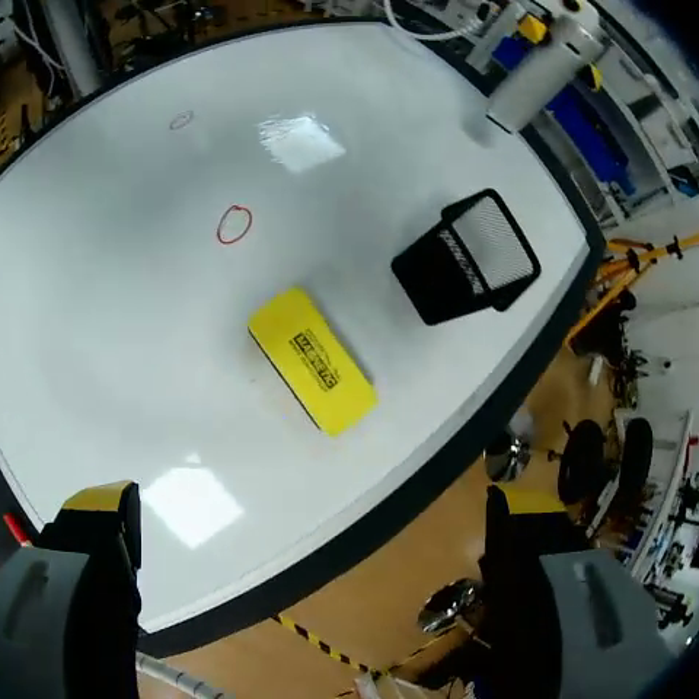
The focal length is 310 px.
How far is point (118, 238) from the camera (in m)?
0.225
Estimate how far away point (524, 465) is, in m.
1.167
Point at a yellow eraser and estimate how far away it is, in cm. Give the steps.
Location: (287, 326)
Endpoints: (270, 302), (356, 422)
Apparent size = √((356 − 270)² + (422 − 302)²) = 148 px
Actual size ≈ 10.8 cm
Depth = focal length × actual size ÷ apparent size = 310 × 10.8 ÷ 148 = 22.6 cm
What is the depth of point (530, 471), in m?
1.235
